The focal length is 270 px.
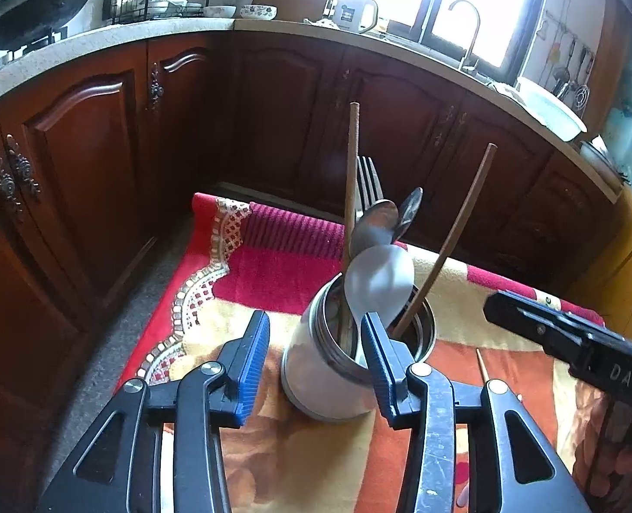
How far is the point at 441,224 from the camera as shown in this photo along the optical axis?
1.020 m

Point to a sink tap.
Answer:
[478,24]

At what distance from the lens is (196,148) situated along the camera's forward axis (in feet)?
2.782

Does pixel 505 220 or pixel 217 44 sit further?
pixel 505 220

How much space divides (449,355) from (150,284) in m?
0.878

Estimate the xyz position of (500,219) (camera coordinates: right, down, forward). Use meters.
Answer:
(0.761, -0.153, 0.906)

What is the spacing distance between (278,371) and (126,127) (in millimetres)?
642

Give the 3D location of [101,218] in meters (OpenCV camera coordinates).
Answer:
(-0.532, -0.094, 0.501)

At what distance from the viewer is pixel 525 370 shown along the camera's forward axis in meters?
0.287

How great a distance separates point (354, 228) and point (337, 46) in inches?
31.78

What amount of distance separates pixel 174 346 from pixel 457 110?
95.0 cm

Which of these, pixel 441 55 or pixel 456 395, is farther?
pixel 441 55

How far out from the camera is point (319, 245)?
312 mm

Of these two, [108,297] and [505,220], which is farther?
[505,220]

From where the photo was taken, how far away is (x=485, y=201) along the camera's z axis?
2.889 feet

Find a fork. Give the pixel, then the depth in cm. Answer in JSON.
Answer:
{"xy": [367, 181], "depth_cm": 17.2}

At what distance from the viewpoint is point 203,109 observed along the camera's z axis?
2.556 feet

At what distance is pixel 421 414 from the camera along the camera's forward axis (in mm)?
61

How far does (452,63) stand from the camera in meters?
0.944
